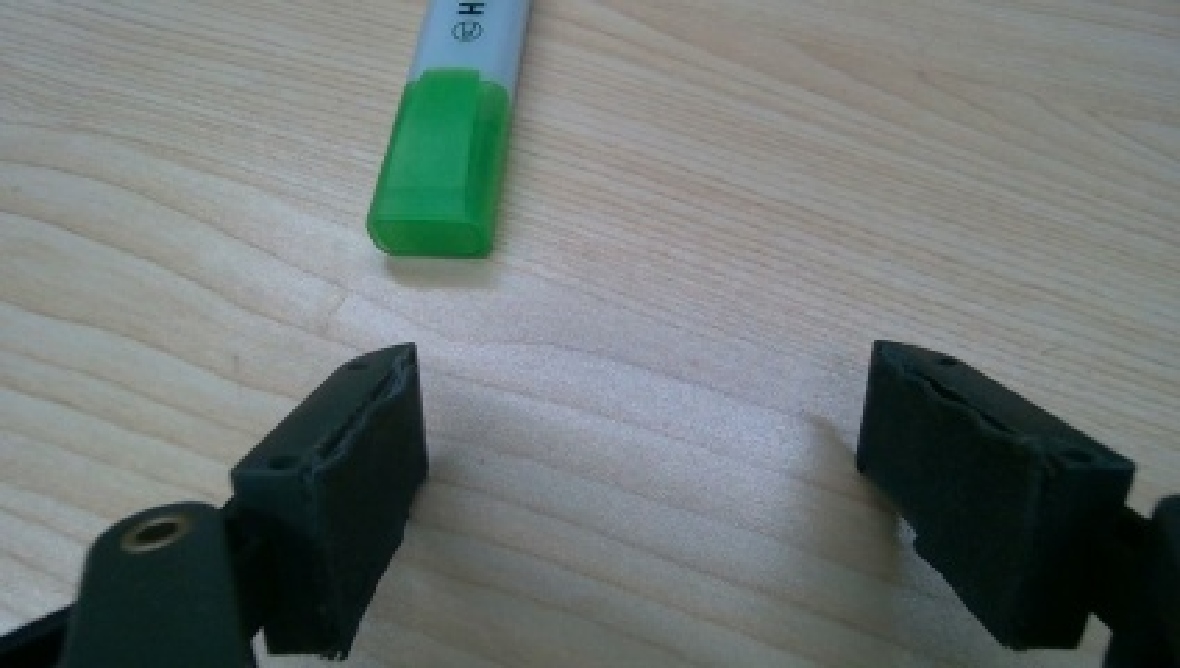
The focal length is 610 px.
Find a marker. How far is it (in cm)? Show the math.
Pixel: (449, 126)
Opposite edges: (395, 115), (507, 136)
Span in pixels = √((507 - 395)² + (136 - 115)²) = 114 px
Real span ≈ 2.4 cm
Depth = focal length · real span / span in pixels = 610 · 2.4 / 114 = 12.8 cm
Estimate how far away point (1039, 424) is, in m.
0.065
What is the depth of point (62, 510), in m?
0.103
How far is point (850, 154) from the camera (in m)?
0.144
